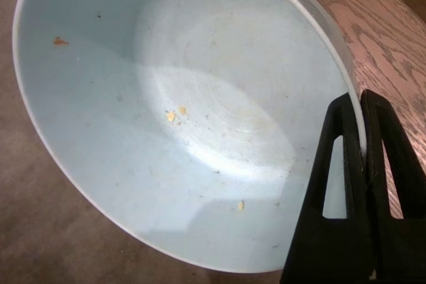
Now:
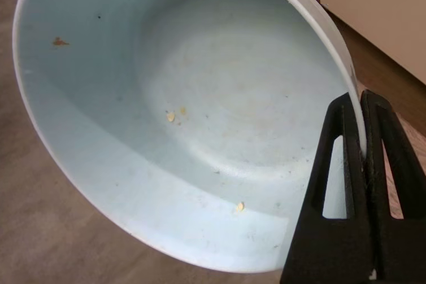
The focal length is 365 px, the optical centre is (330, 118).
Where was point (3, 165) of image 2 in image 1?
out of view
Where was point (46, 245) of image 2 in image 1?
[20, 165]
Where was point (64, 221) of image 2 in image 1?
[34, 140]
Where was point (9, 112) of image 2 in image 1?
out of view
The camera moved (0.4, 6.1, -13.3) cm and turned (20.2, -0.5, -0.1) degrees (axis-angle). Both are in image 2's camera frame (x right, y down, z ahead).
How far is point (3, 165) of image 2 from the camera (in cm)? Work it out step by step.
Same point in image 1: out of view, so can't triangulate
Depth by eye ≈ 87.7 cm
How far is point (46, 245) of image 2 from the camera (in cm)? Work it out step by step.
Same point in image 1: (20, 165)
Lens distortion: small
With the camera's turn undone = (20, 165) rotated by (-20.2, 0.5, 0.1) degrees = (-11, 307)
Shift in y = 307 − 245 = 62 px
Pixels from centre = 307 − 118 = 189 px
Depth = (focal length × move down − pixels from centre × move ahead) / shift = (365 × 6.1 − 189 × (-13.3)) / 62 = (2226.5 − (-2513.7)) / 62 = 4740.2 / 62 = 76.5 cm
